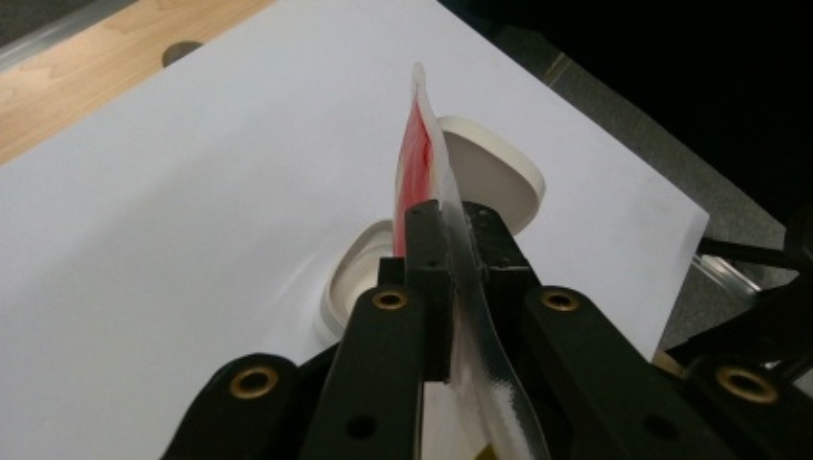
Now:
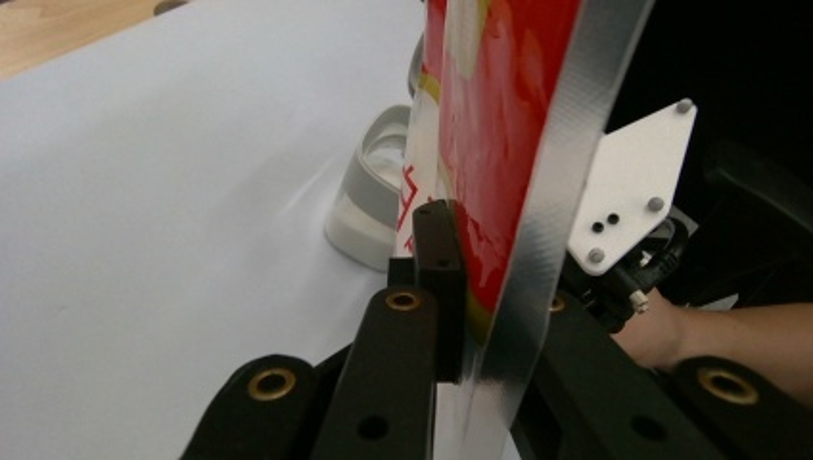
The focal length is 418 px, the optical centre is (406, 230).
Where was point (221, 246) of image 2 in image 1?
[205, 345]
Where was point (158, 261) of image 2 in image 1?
[141, 365]
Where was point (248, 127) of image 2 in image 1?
[244, 200]
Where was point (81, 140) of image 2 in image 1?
[74, 230]
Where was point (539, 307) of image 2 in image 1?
on the gripper
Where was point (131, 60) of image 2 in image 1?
[128, 129]
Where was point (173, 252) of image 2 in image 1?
[157, 354]
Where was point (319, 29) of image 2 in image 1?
[332, 69]
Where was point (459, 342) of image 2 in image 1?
on the gripper
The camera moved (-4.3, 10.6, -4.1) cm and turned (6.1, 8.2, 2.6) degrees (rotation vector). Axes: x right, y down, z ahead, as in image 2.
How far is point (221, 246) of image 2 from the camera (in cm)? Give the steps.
In image 1: (205, 345)
Lens distortion: small
With the camera's turn undone = (205, 345) rotated by (-6.1, -8.2, -2.6) degrees = (123, 419)
Shift in y = 419 − 246 = 173 px
Pixels from centre = 419 − 230 = 189 px
Depth = (focal length × move down − pixels from centre × move ahead) / shift = (418 × 10.6 − 189 × (-4.1)) / 173 = (4430.8 − (-774.9)) / 173 = 5205.7 / 173 = 30.1 cm
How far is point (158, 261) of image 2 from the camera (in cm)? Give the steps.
In image 1: (141, 365)
Lens distortion: small
With the camera's turn undone = (141, 365) rotated by (-6.1, -8.2, -2.6) degrees = (41, 451)
Shift in y = 451 − 261 = 190 px
Pixels from centre = 451 − 230 = 221 px
Depth = (focal length × move down − pixels from centre × move ahead) / shift = (418 × 10.6 − 221 × (-4.1)) / 190 = (4430.8 − (-906.1)) / 190 = 5336.9 / 190 = 28.1 cm
